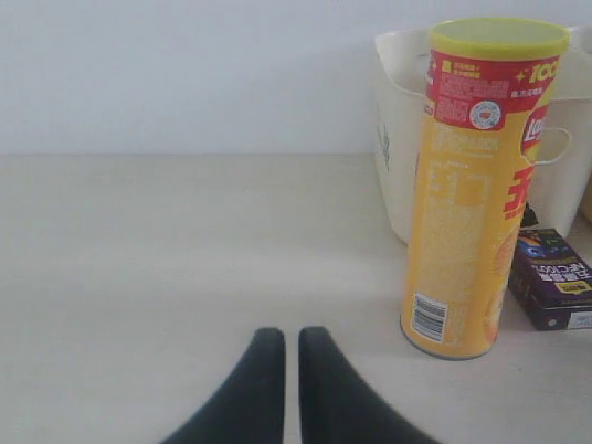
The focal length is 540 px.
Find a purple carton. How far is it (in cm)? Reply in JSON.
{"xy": [559, 294], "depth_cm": 37.0}
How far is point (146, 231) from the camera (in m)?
0.526
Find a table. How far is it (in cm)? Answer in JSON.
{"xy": [109, 242], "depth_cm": 51.0}
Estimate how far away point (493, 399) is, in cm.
33.8
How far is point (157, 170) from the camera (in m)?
0.647
